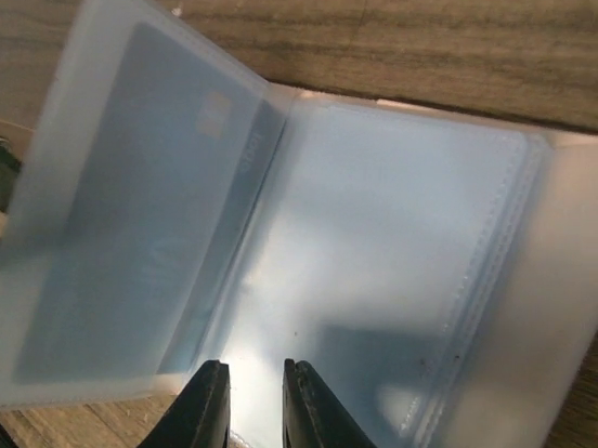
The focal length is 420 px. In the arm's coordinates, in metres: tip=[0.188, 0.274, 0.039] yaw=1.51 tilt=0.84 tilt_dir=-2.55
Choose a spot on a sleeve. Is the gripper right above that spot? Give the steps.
Sleeve: pixel (414, 247)
Where the gripper would land: (298, 377)
Offset right in the picture ≈ 0.032 m
Offset up in the picture ≈ 0.031 m
Picture right, in the arm's axes = (cos(yaw), sin(yaw)) = (cos(1.51), sin(1.51)) = (0.061, 0.998)
Picture up, in the arm's axes = (-sin(yaw), cos(yaw)) = (-0.998, 0.061)
Move = offset right × picture right + offset up × picture up = 0.032 × (0.061, 0.998) + 0.031 × (-0.998, 0.061) = (-0.029, 0.034) m
Goal = tip + move = (0.188, 0.274) + (-0.029, 0.034) = (0.159, 0.308) m
Length of the move = √((-0.029)² + 0.034²) = 0.045 m
Lined up (within 0.02 m)? 0.045 ≥ 0.02, so no
